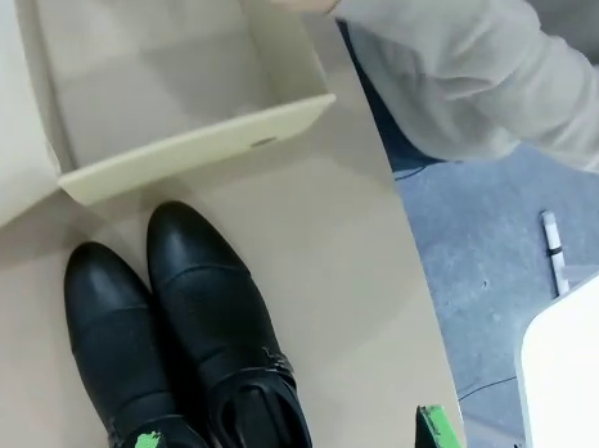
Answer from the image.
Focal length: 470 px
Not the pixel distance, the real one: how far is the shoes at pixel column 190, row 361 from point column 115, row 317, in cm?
I'd say 7.3 centimeters.
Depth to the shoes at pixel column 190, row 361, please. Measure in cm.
34.0 centimeters or so.
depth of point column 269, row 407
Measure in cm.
It's about 35.5 centimeters away.
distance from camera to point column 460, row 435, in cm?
That's 48.6 centimeters.
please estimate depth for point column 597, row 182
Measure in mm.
Approximately 1798 millimeters.
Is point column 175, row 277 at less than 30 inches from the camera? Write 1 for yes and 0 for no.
1
